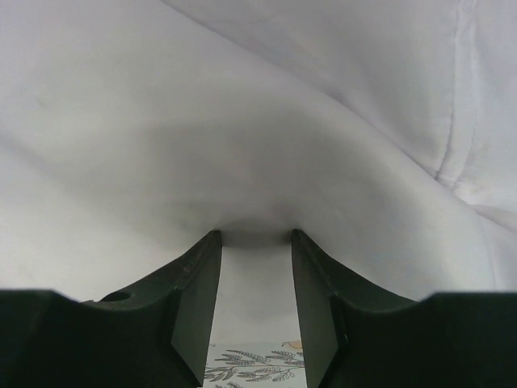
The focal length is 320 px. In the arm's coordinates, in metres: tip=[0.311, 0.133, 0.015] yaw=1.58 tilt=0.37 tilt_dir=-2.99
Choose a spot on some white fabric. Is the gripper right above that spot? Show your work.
White fabric: pixel (352, 123)
Where the gripper would land: (256, 234)
Offset right in the picture ≈ 0.038 m
Offset up in the picture ≈ 0.055 m
Picture right, in the arm's axes = (cos(yaw), sin(yaw)) = (cos(1.58), sin(1.58)) = (-0.009, 1.000)
Picture up, in the arm's axes = (-sin(yaw), cos(yaw)) = (-1.000, -0.009)
Move = offset right × picture right + offset up × picture up = 0.038 × (-0.009, 1.000) + 0.055 × (-1.000, -0.009) = (-0.055, 0.038) m
Target = tip + move = (0.311, 0.133) + (-0.055, 0.038) = (0.256, 0.171) m
Distance to move = √((-0.055)² + 0.038²) = 0.067 m
Lined up (within 0.02 m)? 0.067 ≥ 0.02, so no
